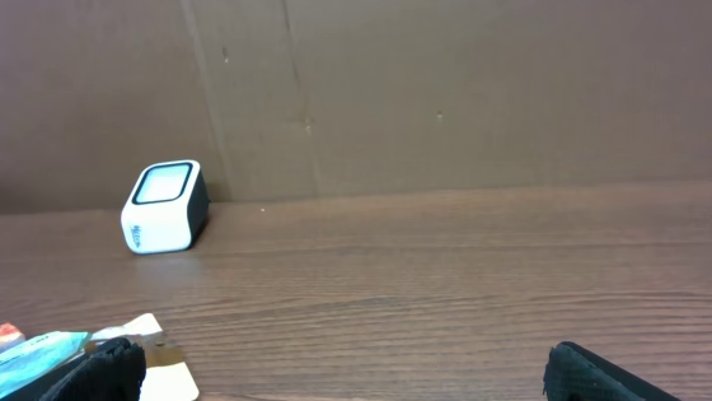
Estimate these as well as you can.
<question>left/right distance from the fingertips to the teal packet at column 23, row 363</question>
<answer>Close to 25.2 cm to the left.</answer>
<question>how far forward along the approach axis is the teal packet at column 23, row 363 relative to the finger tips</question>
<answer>That'd be 16.2 cm.</answer>
